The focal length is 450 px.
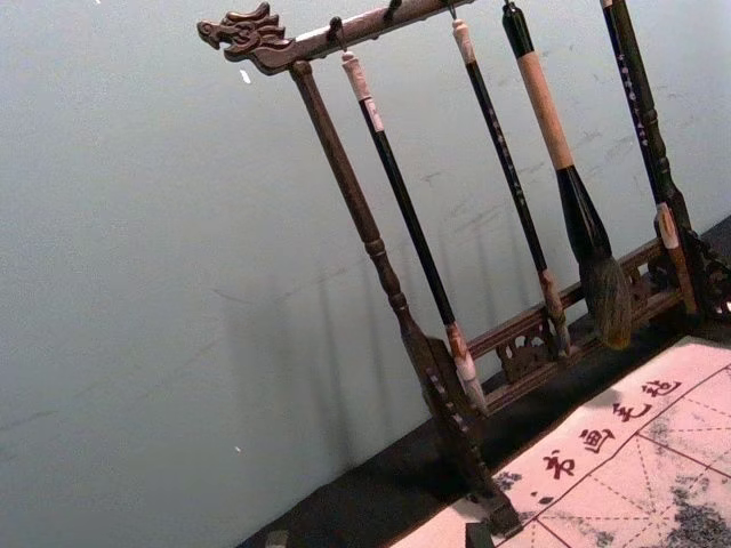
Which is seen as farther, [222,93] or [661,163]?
[222,93]

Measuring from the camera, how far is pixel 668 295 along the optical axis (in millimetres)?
296

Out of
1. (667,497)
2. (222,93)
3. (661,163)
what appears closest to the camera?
(667,497)

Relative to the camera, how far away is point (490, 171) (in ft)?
1.359

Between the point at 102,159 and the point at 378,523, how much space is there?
1.024ft

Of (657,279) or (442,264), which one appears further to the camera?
(442,264)

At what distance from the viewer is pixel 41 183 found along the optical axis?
12.31 inches

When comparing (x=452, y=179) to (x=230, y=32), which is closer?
(x=230, y=32)

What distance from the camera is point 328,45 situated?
0.769 ft

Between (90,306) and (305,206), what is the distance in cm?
18.1

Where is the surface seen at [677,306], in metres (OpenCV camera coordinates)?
(0.208, 0.026, 0.298)

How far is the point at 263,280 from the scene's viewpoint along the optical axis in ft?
1.233

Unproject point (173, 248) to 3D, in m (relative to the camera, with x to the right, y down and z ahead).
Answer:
(-0.151, -0.015, 0.349)

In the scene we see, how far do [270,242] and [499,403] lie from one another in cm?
21.5

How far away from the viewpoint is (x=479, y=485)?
0.803ft

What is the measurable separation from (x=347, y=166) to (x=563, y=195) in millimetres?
128

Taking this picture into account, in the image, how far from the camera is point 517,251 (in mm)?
429

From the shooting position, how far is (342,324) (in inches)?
15.70

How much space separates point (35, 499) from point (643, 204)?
2.030 feet

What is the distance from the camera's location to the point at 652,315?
290mm

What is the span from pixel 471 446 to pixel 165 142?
296 mm

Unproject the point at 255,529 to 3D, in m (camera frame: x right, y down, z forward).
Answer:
(-0.099, 0.232, 0.394)

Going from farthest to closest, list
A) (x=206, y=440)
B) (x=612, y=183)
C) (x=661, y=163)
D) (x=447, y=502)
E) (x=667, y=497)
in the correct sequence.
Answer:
(x=612, y=183), (x=206, y=440), (x=661, y=163), (x=447, y=502), (x=667, y=497)
